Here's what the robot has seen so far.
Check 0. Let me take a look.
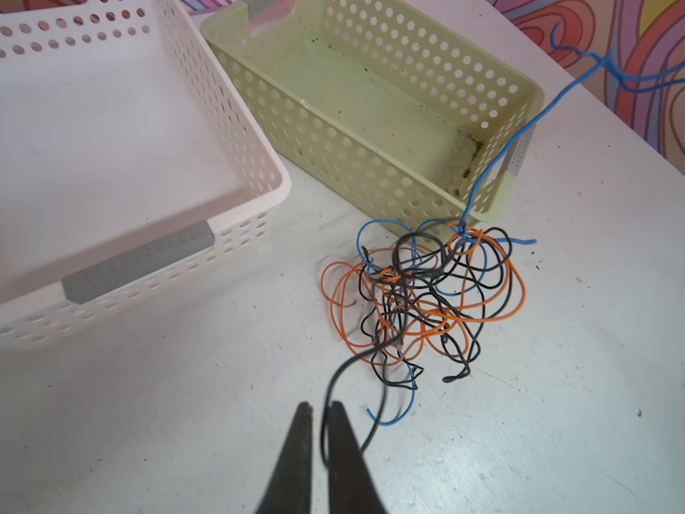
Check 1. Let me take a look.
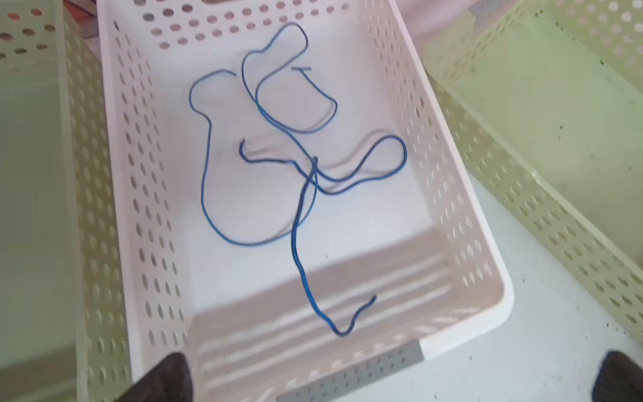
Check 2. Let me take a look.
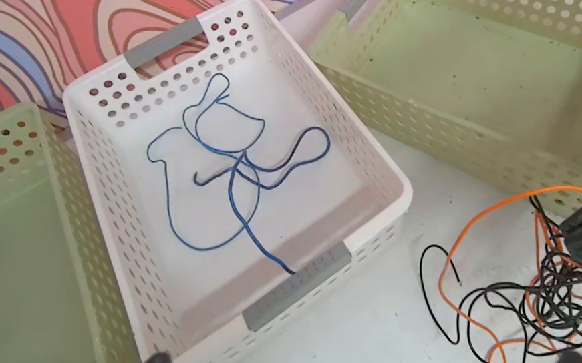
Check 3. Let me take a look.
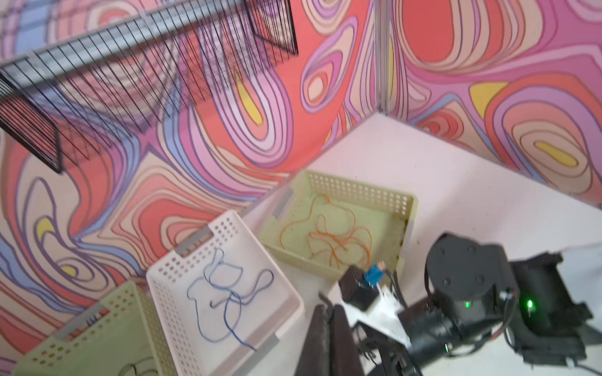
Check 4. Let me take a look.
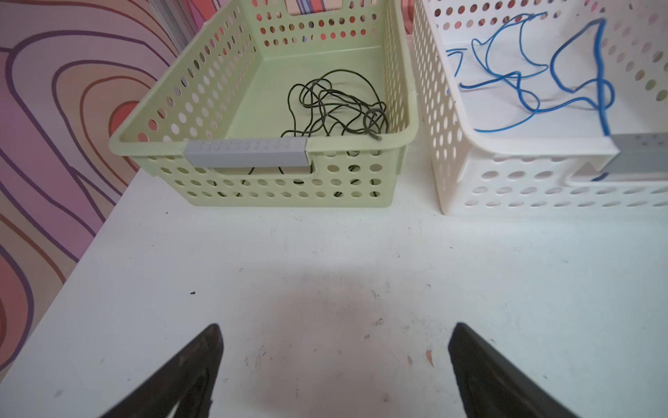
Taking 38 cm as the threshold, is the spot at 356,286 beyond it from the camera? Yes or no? no
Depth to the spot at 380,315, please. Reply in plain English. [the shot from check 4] The distance from the camera to the spot at 380,315 is 16.1 cm.
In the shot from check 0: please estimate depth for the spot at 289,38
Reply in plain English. Measured from the camera, the spot at 289,38 is 35.9 cm away.
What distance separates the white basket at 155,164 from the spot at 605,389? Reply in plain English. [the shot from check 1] Straight-line distance, the white basket at 155,164 to the spot at 605,389: 31.0 cm.
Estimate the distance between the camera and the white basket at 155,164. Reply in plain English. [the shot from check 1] The range from the camera to the white basket at 155,164 is 33.0 cm.
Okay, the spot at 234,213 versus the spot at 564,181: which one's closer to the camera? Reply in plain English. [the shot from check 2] Of the spot at 234,213 and the spot at 564,181, the camera is closer to the spot at 564,181.
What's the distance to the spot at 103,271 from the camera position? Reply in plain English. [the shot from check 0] The spot at 103,271 has a depth from the camera of 15.6 cm.
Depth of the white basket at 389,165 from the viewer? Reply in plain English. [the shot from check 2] From the lens, the white basket at 389,165 is about 33.7 cm away.
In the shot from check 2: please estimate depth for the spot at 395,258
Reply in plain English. The camera sees the spot at 395,258 at a depth of 38.8 cm.
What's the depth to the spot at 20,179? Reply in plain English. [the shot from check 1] The camera is separated from the spot at 20,179 by 36.5 cm.
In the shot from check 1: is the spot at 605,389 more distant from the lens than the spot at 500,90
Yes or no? no
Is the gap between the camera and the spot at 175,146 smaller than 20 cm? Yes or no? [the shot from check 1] no
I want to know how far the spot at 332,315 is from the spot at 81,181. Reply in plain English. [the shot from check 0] The Euclidean distance from the spot at 332,315 to the spot at 81,181 measures 24.8 cm.
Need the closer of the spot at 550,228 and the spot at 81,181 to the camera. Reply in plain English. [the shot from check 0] From the camera's viewpoint, the closer of the spot at 550,228 and the spot at 81,181 is the spot at 81,181.
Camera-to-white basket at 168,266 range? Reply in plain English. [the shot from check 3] The white basket at 168,266 is at a depth of 60.3 cm.
